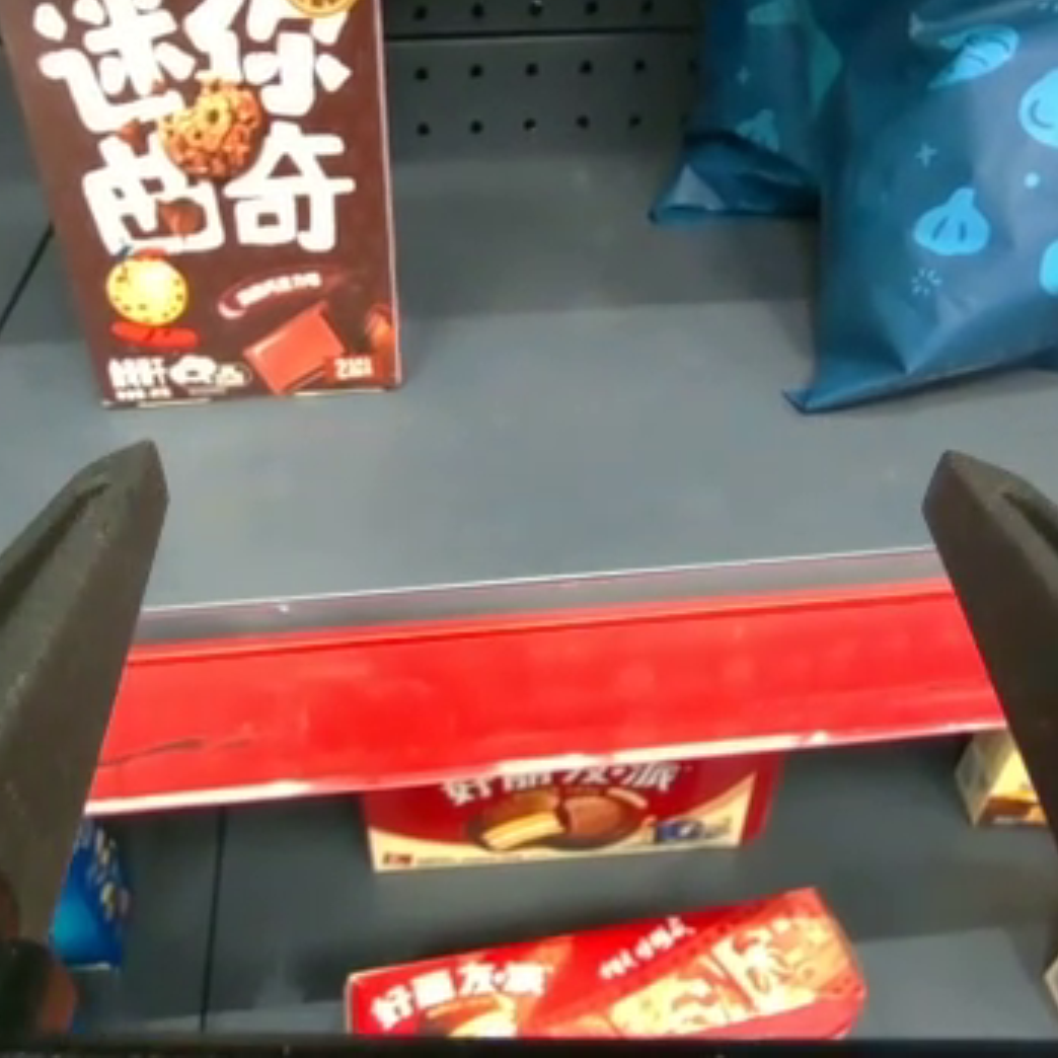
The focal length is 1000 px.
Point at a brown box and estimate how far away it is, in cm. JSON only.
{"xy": [199, 68], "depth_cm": 26.1}
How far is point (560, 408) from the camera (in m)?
0.309
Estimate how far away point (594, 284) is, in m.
0.373
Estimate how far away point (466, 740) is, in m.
0.246
